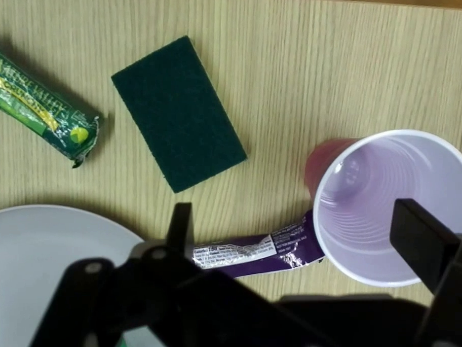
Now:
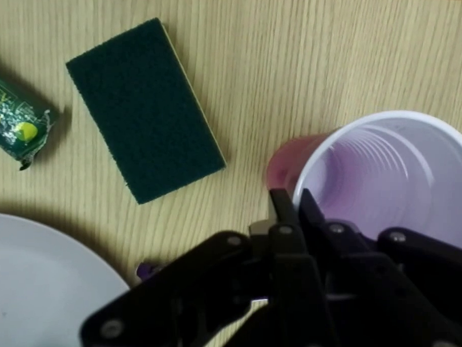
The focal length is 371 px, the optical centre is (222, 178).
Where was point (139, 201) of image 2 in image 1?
[174, 190]
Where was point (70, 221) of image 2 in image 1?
[115, 210]
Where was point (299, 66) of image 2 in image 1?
[306, 70]
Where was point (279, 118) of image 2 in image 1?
[291, 115]
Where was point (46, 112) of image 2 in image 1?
[96, 118]
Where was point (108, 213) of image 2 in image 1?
[147, 202]
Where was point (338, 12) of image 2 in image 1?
[339, 23]
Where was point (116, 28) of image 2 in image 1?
[151, 44]
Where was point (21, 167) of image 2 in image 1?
[74, 165]
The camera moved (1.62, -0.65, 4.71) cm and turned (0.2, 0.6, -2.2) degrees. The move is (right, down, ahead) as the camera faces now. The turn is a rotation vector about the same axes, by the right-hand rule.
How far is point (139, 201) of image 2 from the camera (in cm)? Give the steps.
In image 1: (174, 190)
Lens distortion: small
With the camera's turn undone = (174, 190) rotated by (-0.2, -0.6, 2.2) degrees = (170, 189)
Shift in x = 170 − 139 = 31 px
Pixels from centre = 170 − 222 = -52 px
Depth = (focal length × move right − pixels from centre × move ahead) / shift = (371 × 1.62 − (-52) × 4.71) / 31 = (601.02 − (-244.92)) / 31 = 845.94 / 31 = 27.3 cm
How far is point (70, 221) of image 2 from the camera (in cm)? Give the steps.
In image 1: (115, 210)
Lens distortion: small
With the camera's turn undone = (115, 210) rotated by (-0.2, -0.6, 2.2) degrees = (110, 207)
Shift in x = 110 − 70 = 40 px
Pixels from centre = 110 − 222 = -112 px
Depth = (focal length × move right − pixels from centre × move ahead) / shift = (371 × 1.62 − (-112) × 4.71) / 40 = (601.02 − (-527.52)) / 40 = 1128.54 / 40 = 28.2 cm
